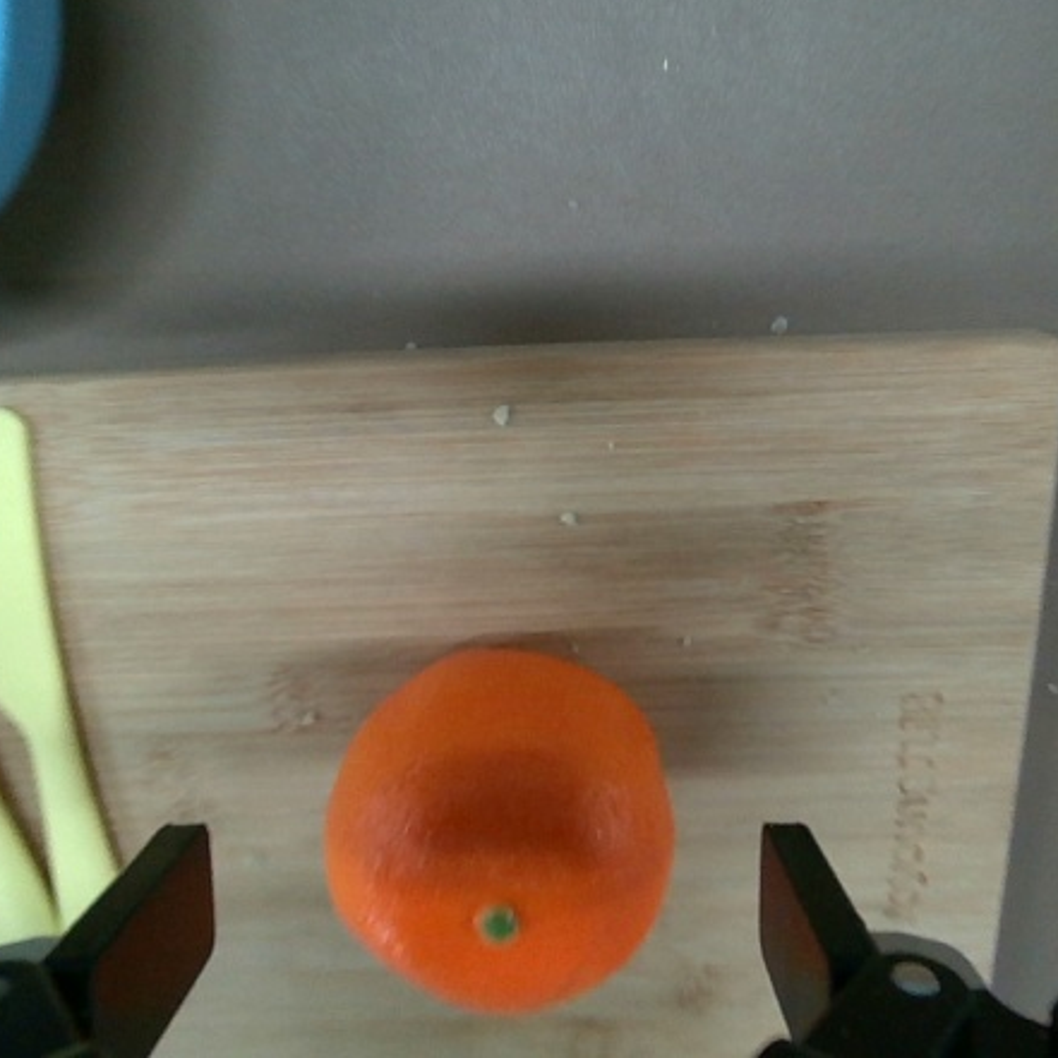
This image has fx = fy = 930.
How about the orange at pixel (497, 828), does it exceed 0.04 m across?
Yep.
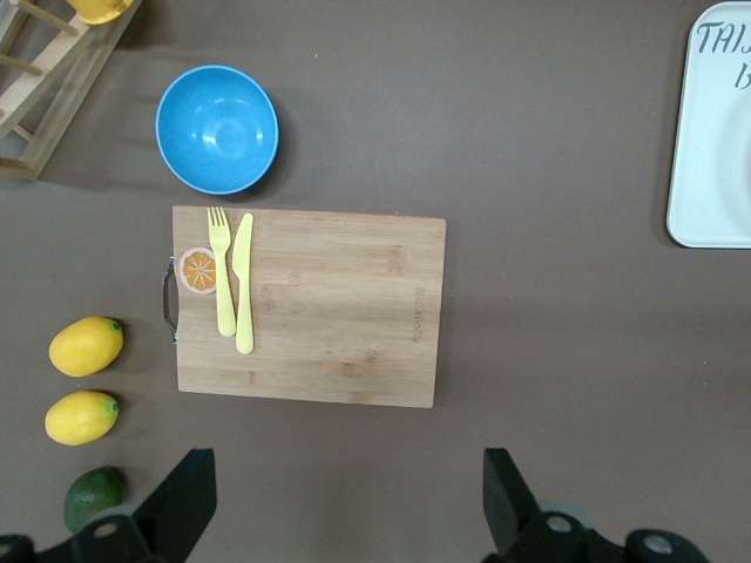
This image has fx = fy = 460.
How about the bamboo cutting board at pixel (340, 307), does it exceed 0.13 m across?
Yep.
